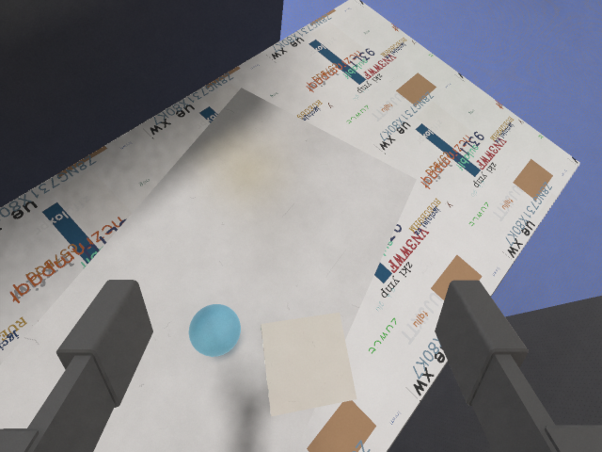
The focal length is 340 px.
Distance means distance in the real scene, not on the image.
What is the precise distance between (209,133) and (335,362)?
1.219 feet

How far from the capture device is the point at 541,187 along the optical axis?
57.0 cm

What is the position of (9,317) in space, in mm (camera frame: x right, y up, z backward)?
(-329, -104, -384)

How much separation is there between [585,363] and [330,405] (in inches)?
22.64

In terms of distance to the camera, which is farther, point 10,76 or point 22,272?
point 10,76

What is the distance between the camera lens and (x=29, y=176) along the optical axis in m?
0.670

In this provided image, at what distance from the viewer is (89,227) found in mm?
437

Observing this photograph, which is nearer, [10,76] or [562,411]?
[10,76]

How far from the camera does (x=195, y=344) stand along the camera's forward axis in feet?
1.185

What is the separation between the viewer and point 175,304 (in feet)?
1.360

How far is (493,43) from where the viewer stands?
6.915 ft

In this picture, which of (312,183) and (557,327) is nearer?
(312,183)

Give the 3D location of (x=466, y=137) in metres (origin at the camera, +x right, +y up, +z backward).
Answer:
(0.287, 0.155, -0.592)

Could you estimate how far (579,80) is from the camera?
2.085 meters

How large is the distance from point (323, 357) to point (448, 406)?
724 millimetres

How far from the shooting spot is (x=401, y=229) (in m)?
0.501

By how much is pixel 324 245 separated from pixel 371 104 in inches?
10.97
